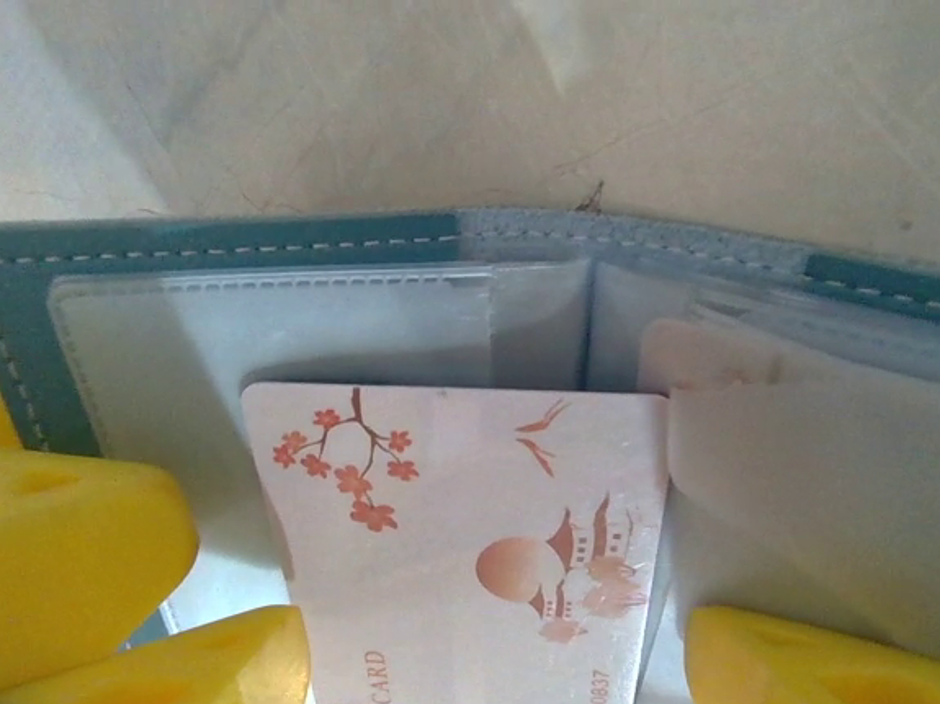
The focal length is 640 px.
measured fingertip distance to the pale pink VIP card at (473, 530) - 18 millimeters
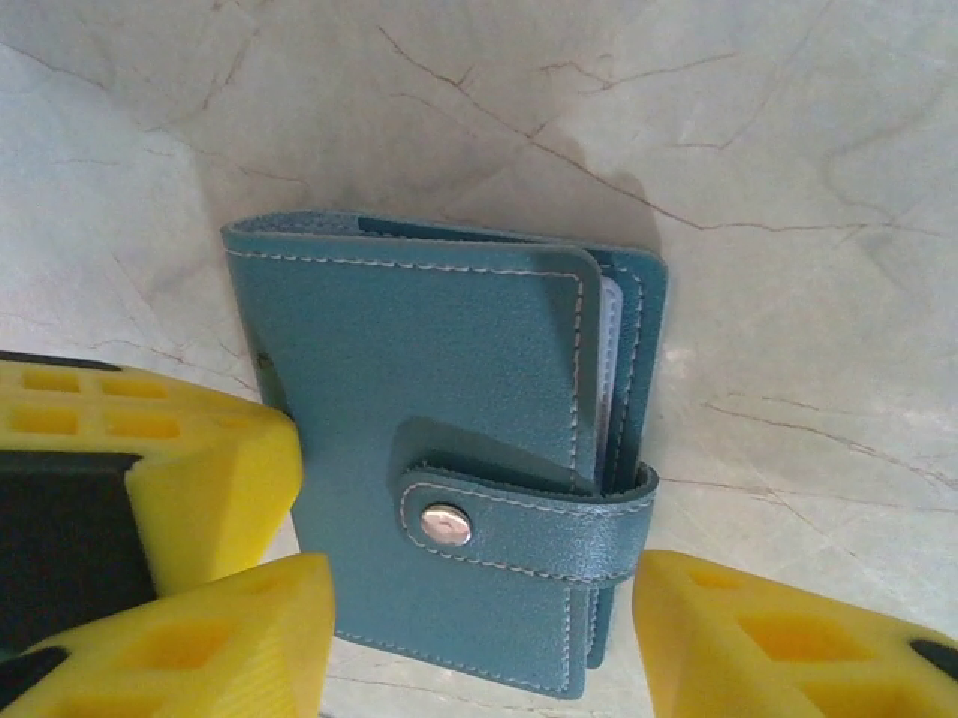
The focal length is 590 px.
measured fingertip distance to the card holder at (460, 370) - 34 millimeters
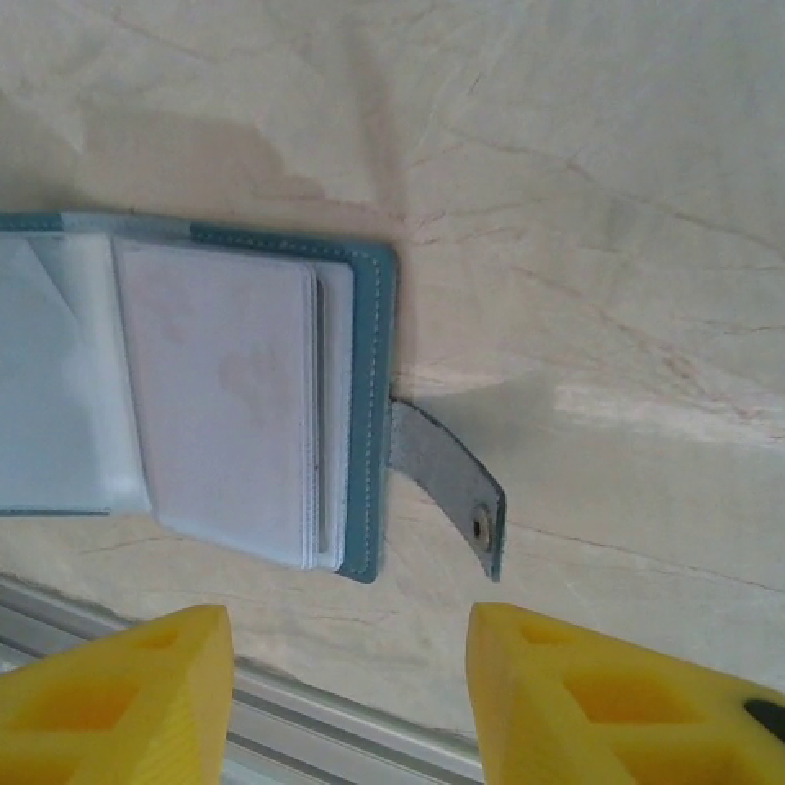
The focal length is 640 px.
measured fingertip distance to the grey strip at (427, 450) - 78 millimeters
